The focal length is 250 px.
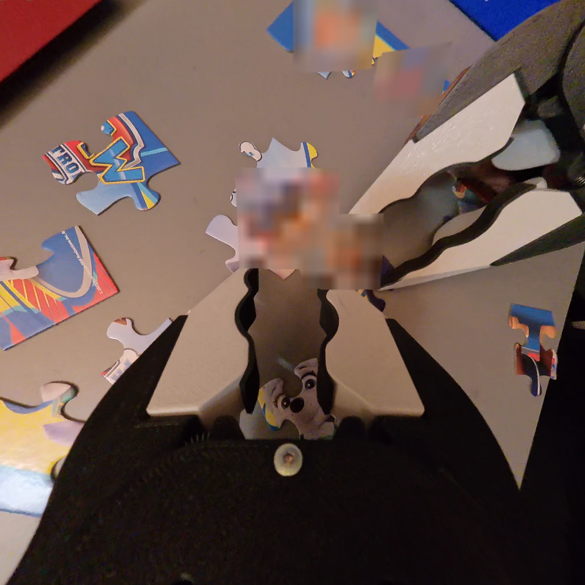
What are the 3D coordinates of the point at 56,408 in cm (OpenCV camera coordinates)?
(-11.9, 5.8, 12.3)

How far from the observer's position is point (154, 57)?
16.5 centimetres

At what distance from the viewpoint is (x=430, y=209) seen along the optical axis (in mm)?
202

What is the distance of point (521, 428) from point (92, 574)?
0.266m

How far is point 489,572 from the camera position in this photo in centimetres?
3.8

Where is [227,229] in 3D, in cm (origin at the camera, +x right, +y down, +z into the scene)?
(-4.2, -4.1, 15.9)

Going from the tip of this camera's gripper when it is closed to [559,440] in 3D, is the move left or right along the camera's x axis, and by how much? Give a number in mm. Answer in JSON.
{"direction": "right", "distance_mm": 212}

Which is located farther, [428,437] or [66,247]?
[66,247]

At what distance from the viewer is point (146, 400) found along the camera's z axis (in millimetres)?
65

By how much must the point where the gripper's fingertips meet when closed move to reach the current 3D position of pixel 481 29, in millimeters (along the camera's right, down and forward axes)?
(197, -259, 103)

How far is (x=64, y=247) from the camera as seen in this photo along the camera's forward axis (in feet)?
0.443

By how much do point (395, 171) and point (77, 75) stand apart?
0.200 m

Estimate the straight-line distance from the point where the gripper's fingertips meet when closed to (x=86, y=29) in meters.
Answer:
0.202

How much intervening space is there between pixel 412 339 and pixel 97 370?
6.09 inches

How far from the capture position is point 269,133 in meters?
0.177

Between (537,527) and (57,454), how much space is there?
0.317 meters

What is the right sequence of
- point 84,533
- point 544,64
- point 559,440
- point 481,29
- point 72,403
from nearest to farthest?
point 84,533
point 544,64
point 72,403
point 559,440
point 481,29

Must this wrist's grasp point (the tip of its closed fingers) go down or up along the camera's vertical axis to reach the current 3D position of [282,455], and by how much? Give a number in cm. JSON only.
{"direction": "down", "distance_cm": 4.9}

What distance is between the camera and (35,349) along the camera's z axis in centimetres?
12.6

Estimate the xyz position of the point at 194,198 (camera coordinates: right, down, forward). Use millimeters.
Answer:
(-63, -61, 158)

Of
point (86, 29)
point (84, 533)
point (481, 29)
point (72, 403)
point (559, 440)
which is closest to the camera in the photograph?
point (84, 533)

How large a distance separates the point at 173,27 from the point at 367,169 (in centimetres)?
16.8

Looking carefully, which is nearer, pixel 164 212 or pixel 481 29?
pixel 164 212

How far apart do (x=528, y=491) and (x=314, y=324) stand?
209 millimetres

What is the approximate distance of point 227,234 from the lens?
15.9cm

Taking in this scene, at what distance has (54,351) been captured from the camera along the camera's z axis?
0.128 meters

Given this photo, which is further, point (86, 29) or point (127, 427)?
point (86, 29)
